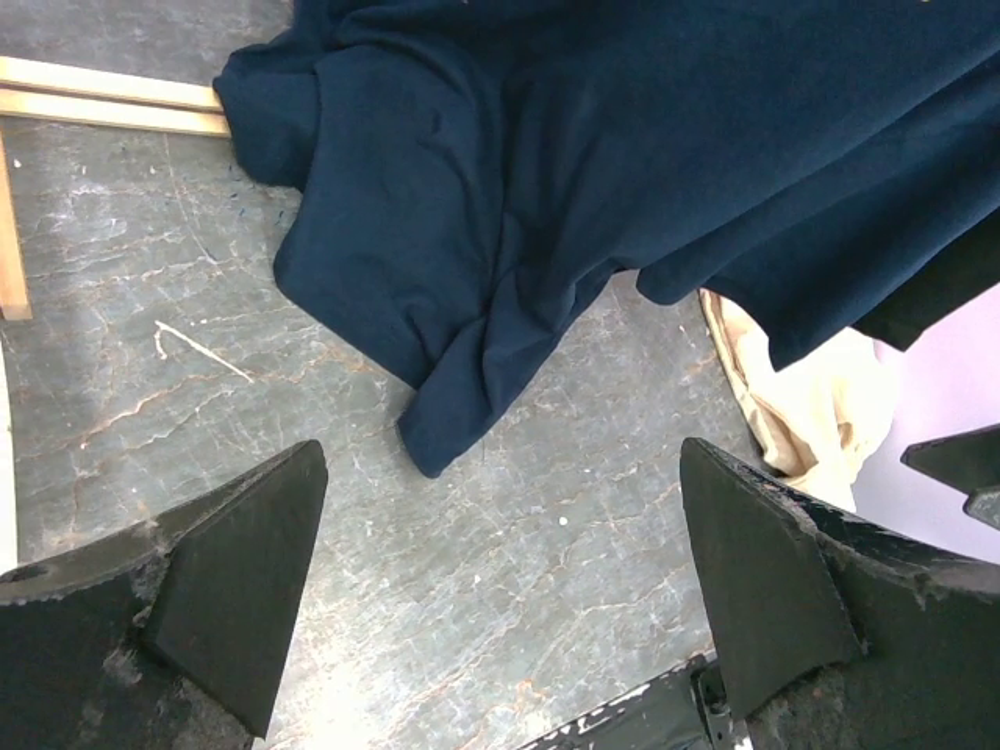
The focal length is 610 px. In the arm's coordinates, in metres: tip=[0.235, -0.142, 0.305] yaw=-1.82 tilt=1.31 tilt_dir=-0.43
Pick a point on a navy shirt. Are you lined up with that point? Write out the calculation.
Navy shirt: pixel (488, 155)
Where the gripper would land if lowered straight down: (244, 553)
Offset right in the picture ≈ 0.121 m
Offset up in the picture ≈ 0.300 m
Picture right, in the arm's axes = (cos(yaw), sin(yaw)) = (cos(-1.82), sin(-1.82)) = (-0.247, -0.969)
Picture up, in the arm's axes = (-sin(yaw), cos(yaw)) = (0.969, -0.247)
Move = offset right × picture right + offset up × picture up = 0.121 × (-0.247, -0.969) + 0.300 × (0.969, -0.247) = (0.261, -0.191) m
Goal = tip + move = (0.235, -0.142) + (0.261, -0.191) = (0.496, -0.333) m
Distance to move = √(0.261² + (-0.191)²) = 0.323 m
Lined up (within 0.02 m)? 0.323 ≥ 0.02, so no
